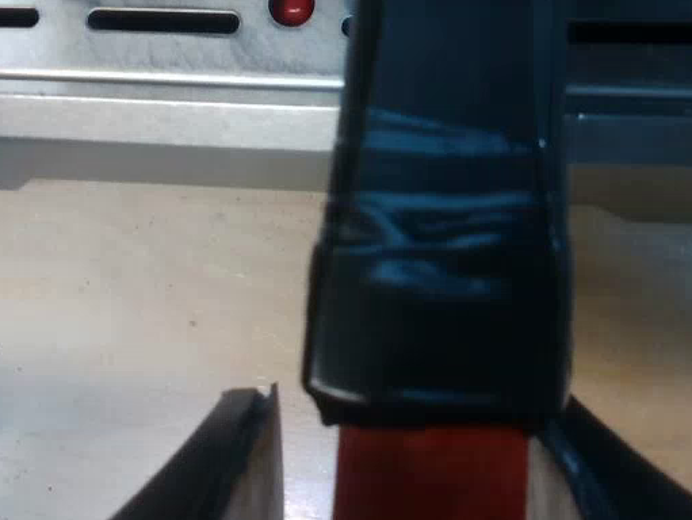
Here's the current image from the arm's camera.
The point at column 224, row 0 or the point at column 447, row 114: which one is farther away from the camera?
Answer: the point at column 224, row 0
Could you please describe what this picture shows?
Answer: A glossy black object with a dark red part below it is seen close up between dark gripper fingers, over a pale, worn surface with a slotted metal panel behind it.
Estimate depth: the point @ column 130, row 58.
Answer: 199 millimeters
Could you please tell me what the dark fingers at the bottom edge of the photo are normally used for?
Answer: They are normally used for gripping and holding objects.
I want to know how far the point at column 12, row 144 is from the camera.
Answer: 210 millimeters
